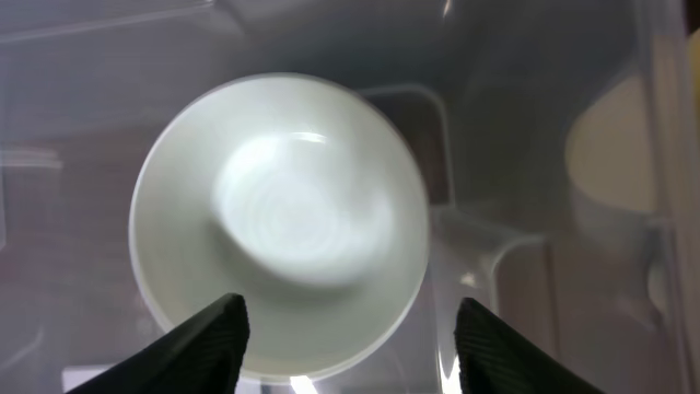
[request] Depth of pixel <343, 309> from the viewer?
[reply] 17.9 centimetres
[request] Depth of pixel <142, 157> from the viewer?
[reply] 21.1 centimetres
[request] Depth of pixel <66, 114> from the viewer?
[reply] 21.7 centimetres
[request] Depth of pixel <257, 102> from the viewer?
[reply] 15.5 centimetres
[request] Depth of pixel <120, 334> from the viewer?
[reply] 20.9 centimetres
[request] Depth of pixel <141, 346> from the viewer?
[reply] 20.8 centimetres
